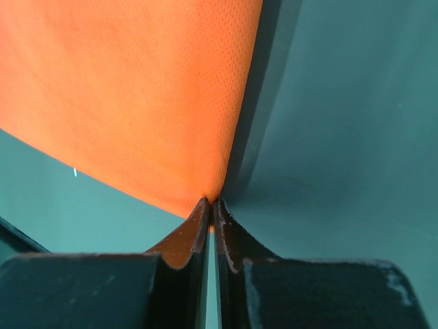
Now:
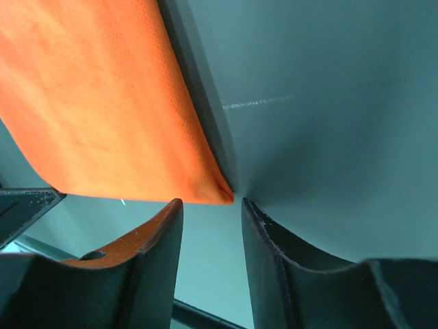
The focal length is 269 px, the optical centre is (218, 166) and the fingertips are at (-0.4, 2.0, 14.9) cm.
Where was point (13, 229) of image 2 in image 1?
out of view
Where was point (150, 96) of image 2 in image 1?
[194, 120]
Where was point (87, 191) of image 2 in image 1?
[36, 143]
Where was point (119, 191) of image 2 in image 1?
[89, 166]
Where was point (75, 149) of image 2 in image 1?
[51, 98]
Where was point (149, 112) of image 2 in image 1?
[183, 130]
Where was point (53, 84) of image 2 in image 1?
[65, 22]
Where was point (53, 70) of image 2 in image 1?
[74, 9]
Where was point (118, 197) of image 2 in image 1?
[78, 167]
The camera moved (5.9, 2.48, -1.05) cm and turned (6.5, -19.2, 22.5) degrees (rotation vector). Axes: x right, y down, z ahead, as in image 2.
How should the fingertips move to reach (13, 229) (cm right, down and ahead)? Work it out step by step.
Match in image 1: out of view, so can't triangulate
Depth: about 25.6 cm
Right of the camera: about -19.9 cm
Down from the camera: about 6.0 cm
Offset = (right, down, depth) - fingertips = (-19.9, 6.0, 25.6) - (-0.4, 2.0, 14.9) = (-19.5, 4.0, 10.7) cm
Between the fingers? no
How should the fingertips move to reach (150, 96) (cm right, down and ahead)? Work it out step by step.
Match in image 1: (194, 120)
Lens distortion: small
Corrected for the turn = (194, 120) rotated by (-6.5, 19.2, -22.5) degrees = (273, 145)
Disparity in x = 273 - 150 = 123 px
Pixels from centre = 273 - 218 = 55 px
Depth = (focal length * move right - pixels from centre * move ahead) / disparity = (269 * 5.9 - 55 * (-1.05)) / 123 = (1587.1 - (-57.75)) / 123 = 1644.85 / 123 = 13.4 cm
Right of the camera = (x - centre x) * depth / focal length = (150 - 218) * 13.4 / 269 = -3.4 cm
Down from the camera = (y - centre y) * depth / focal length = (96 - 166) * 13.4 / 269 = -3.5 cm
Offset = (right, down, depth) - fingertips = (-3.4, -3.5, 13.4) - (-0.4, 2.0, 14.9) = (-3.0, -5.5, -1.5) cm
Between the fingers? no
